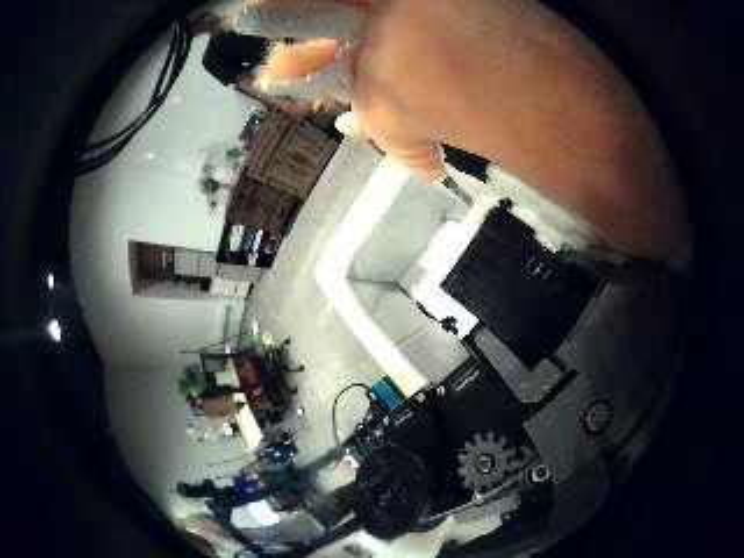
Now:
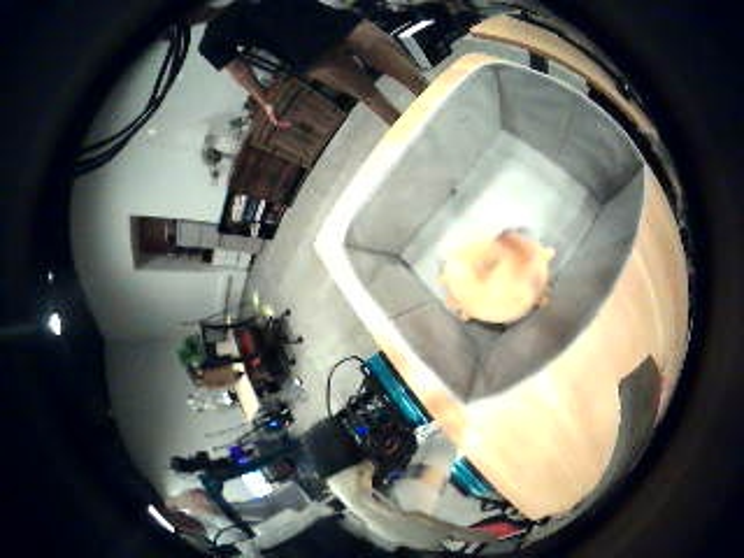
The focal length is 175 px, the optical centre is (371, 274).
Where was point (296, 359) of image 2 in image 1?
[298, 388]
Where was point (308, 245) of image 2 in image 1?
[307, 274]
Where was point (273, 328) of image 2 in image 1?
[273, 358]
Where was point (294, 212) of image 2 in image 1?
[291, 242]
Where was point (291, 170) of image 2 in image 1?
[287, 201]
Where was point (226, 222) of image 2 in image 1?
[224, 251]
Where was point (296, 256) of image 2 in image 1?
[295, 285]
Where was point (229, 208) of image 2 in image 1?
[226, 237]
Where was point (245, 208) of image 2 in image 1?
[242, 237]
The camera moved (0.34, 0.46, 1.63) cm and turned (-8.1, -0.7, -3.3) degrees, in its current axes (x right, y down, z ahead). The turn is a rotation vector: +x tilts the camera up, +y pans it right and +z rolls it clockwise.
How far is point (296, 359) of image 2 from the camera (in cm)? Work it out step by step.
Match in image 1: (298, 388)
Lens distortion: too large to triangulate
Depth by eye ≈ 203.7 cm
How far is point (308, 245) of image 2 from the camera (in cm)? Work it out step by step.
Match in image 1: (307, 274)
Lens distortion: small
Without the rotation = (307, 274) rotated by (8.1, 0.7, 3.3) degrees = (310, 245)
Shift in x = 310 - 308 = 2 px, too small to triangulate
Depth by eye ≈ 186.1 cm
